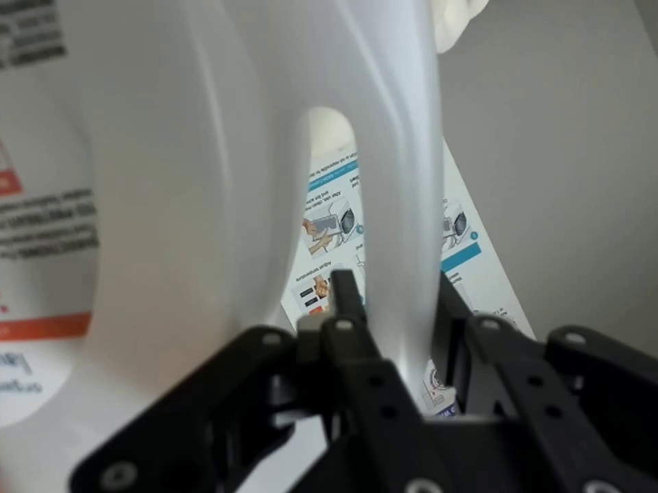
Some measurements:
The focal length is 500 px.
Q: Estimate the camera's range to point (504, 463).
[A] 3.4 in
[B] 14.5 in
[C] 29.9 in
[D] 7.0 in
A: A
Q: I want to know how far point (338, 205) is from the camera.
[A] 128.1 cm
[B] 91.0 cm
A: B
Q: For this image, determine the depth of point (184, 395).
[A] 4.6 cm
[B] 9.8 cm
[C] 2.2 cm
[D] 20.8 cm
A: B
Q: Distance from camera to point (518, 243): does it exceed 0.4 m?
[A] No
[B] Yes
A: B
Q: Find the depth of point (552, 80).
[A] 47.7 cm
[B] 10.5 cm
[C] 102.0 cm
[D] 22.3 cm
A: C
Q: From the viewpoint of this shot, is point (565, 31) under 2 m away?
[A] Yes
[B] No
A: A
